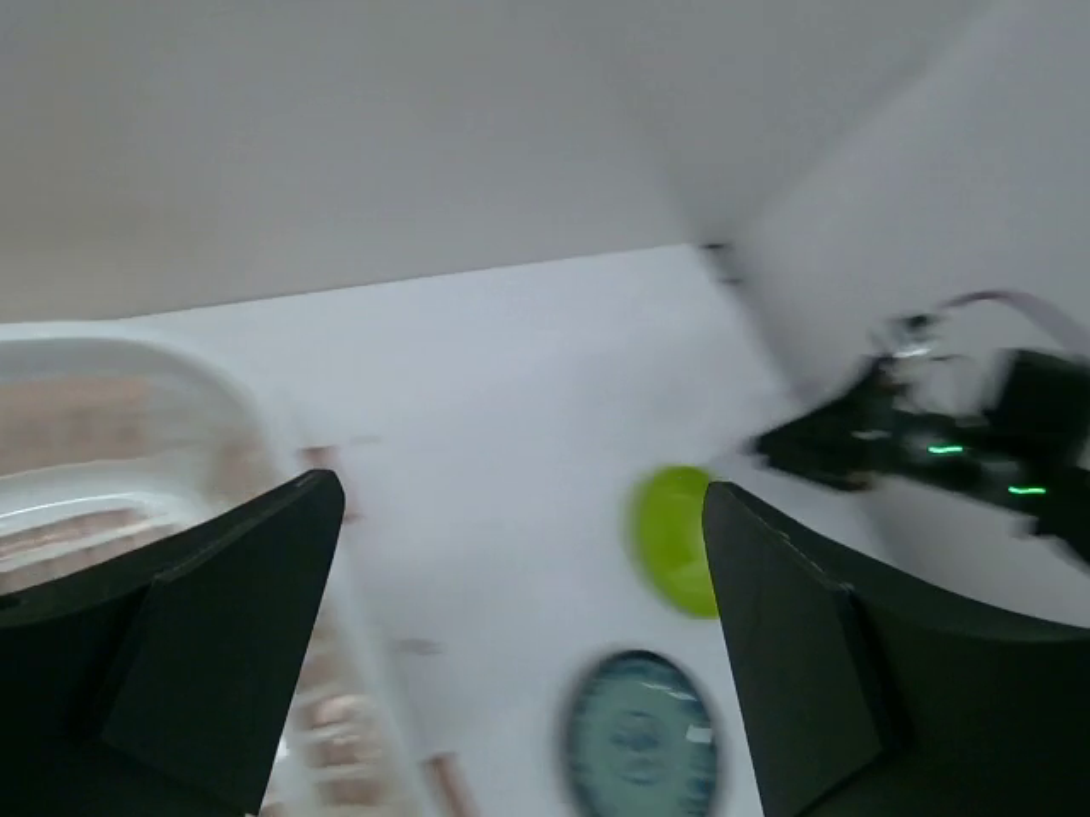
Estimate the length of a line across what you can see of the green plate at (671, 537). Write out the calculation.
Real size ≈ 13.5 cm
Edge pixels: (665, 467), (675, 606)
Size in the image = √((675 - 665)² + (606 - 467)²) = 139 px
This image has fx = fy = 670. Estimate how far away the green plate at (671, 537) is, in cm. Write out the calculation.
Distance from the camera = focal length × real size / size in the image = 670 × 13.5 / 139 = 65.1 cm
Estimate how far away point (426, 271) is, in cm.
63.8
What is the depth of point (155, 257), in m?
0.455
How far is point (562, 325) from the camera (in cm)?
70.0
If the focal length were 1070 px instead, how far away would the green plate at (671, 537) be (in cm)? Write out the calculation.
Distance from the camera = focal length × real size / size in the image = 1070 × 13.5 / 139 = 103.9 cm
